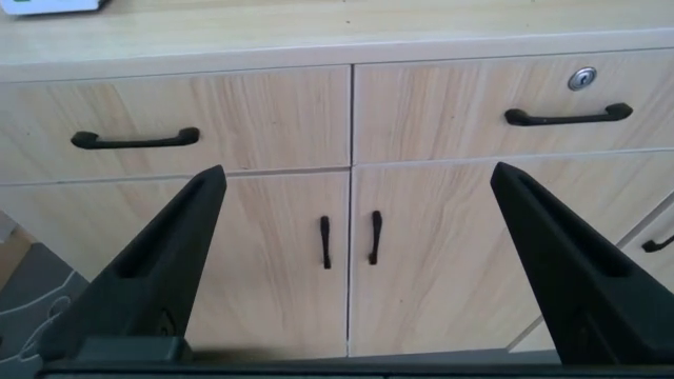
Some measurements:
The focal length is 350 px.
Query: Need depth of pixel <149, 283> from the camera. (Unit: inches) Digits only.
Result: 2.9
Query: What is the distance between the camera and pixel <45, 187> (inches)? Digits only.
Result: 17.1
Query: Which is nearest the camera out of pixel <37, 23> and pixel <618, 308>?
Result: pixel <618, 308>
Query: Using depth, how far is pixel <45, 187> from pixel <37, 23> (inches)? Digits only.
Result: 7.7
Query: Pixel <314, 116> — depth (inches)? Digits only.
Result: 14.5
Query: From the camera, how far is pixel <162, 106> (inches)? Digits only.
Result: 13.6
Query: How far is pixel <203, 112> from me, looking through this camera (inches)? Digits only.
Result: 14.0
